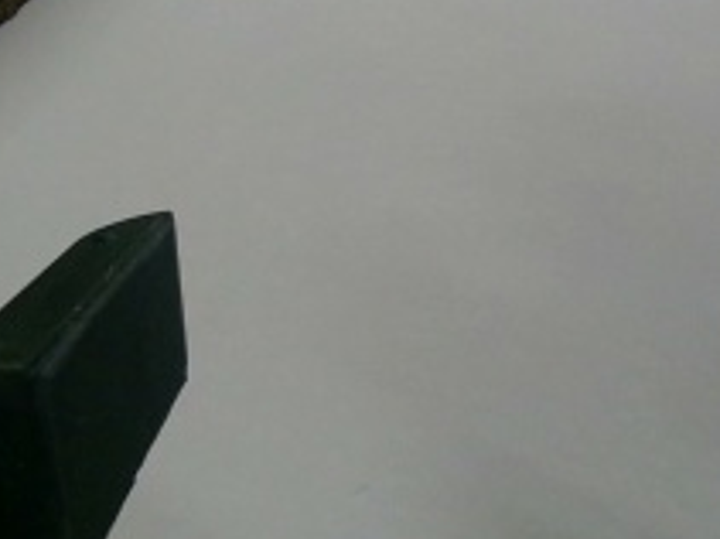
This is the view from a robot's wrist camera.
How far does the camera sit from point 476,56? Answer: It's 24.8 cm away.
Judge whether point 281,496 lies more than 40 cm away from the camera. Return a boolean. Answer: False
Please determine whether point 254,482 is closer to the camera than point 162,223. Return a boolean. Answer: False
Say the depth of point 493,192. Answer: 21.7 cm from the camera.
